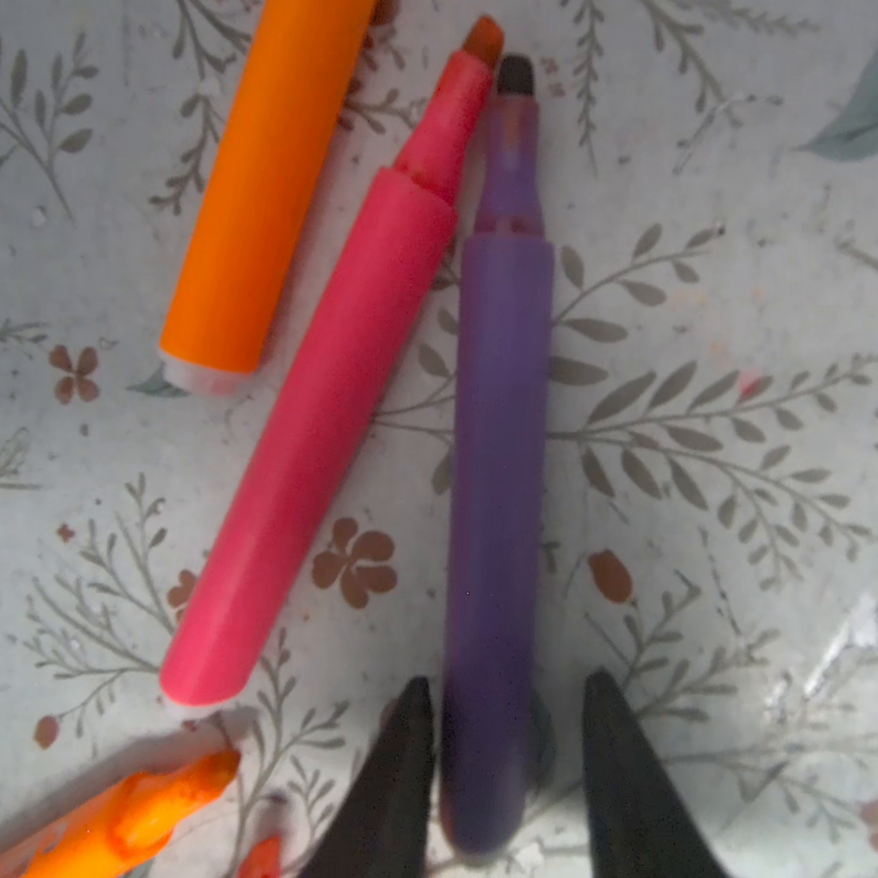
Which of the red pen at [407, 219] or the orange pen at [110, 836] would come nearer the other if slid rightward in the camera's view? The orange pen
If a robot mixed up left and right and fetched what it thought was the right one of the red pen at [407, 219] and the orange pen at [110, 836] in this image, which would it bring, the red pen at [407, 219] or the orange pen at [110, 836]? The orange pen
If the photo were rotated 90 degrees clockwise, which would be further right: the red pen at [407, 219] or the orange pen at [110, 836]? The red pen
